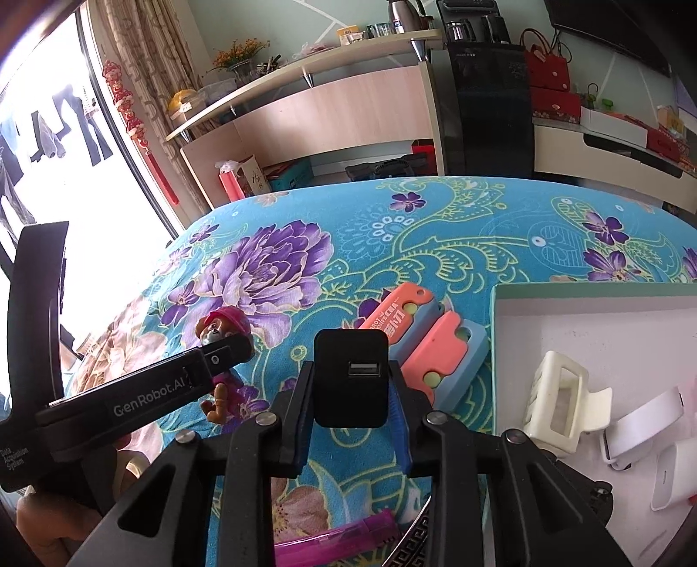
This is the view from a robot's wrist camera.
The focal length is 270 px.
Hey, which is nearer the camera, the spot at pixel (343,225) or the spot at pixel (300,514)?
the spot at pixel (300,514)

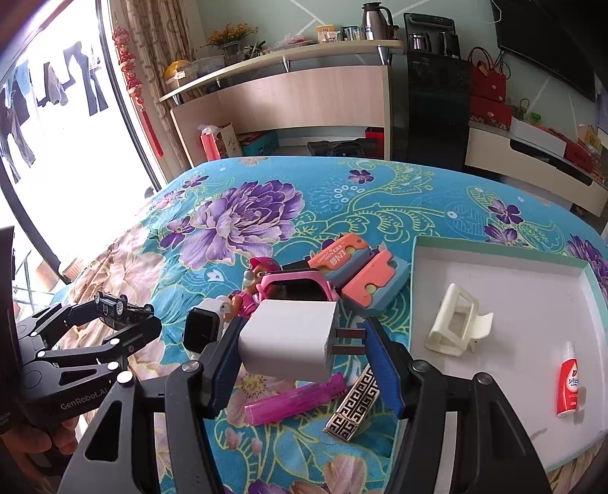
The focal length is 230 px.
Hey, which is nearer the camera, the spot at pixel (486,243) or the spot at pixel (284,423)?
the spot at pixel (284,423)

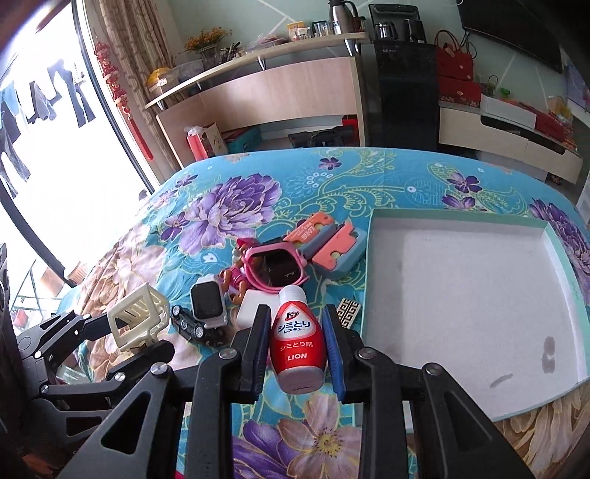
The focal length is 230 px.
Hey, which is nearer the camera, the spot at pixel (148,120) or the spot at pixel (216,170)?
the spot at pixel (216,170)

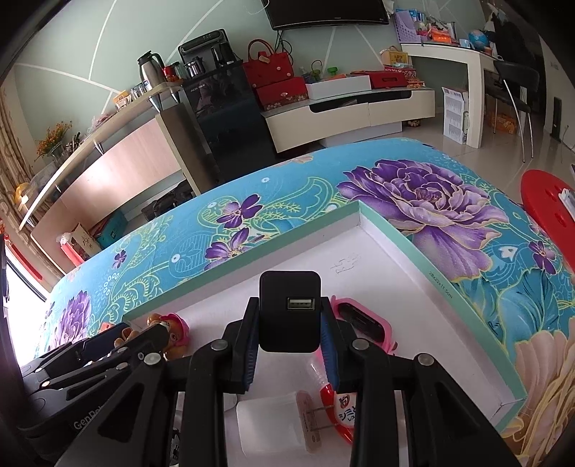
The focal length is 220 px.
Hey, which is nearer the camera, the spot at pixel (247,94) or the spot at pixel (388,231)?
the spot at pixel (388,231)

